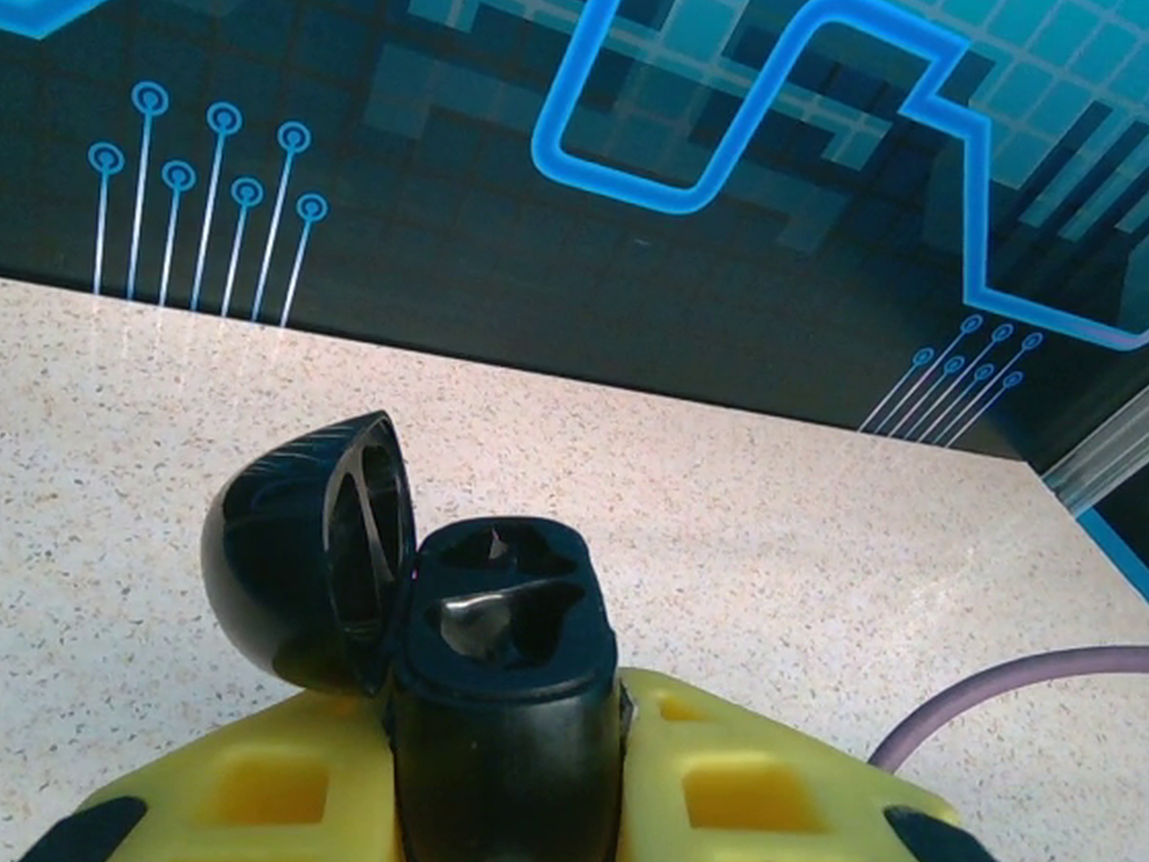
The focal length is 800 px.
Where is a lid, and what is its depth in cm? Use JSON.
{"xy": [306, 546], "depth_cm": 7.3}
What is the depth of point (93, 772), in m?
0.292
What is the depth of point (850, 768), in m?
0.070
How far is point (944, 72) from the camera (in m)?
0.483
